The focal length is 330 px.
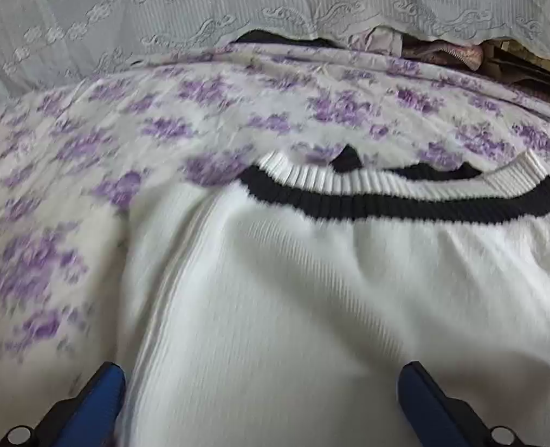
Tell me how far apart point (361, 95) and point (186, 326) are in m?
0.330

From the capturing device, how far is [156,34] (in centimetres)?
52.8

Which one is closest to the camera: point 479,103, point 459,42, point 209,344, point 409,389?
point 409,389

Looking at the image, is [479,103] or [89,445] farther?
[479,103]

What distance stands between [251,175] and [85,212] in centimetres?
11.8

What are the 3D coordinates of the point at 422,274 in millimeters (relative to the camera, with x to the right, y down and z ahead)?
(73, 23, 151)

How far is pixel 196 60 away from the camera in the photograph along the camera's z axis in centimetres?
50.0

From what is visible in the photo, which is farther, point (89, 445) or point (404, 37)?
point (404, 37)

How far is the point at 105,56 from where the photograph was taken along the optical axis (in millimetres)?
551

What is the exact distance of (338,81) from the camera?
375 mm

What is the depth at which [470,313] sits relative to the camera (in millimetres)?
131

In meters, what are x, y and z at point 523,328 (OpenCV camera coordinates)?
(0.119, 0.044, 0.121)

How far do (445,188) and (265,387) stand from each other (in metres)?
0.186

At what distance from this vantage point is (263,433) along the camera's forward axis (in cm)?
9.9

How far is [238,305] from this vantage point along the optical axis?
0.135 m

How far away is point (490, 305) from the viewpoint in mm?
133

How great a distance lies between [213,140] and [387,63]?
0.263 metres
